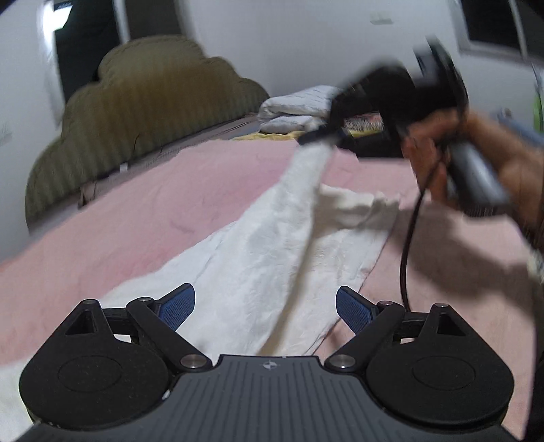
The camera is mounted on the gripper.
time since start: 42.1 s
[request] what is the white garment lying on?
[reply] a bed with a pink cover
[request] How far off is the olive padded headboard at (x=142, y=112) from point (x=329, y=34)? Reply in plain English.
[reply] About 147.8 cm.
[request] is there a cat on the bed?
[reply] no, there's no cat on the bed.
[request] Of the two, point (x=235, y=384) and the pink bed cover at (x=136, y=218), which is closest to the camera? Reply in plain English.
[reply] Point (x=235, y=384) is the nearer one.
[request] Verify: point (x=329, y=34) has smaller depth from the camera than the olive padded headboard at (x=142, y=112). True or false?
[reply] False.
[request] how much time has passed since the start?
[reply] 42.1 seconds have passed since the start.
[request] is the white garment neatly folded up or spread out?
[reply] it's spread out across the bed.
